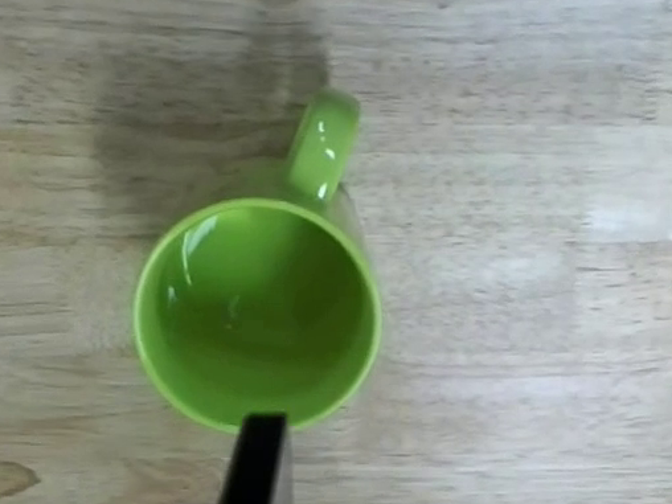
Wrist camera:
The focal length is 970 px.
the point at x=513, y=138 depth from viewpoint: 0.41 meters.
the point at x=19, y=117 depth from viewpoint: 0.41 meters.
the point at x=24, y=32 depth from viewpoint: 0.40 meters.
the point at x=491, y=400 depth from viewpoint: 0.44 meters.
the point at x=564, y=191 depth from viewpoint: 0.42 meters.
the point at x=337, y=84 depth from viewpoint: 0.41 meters.
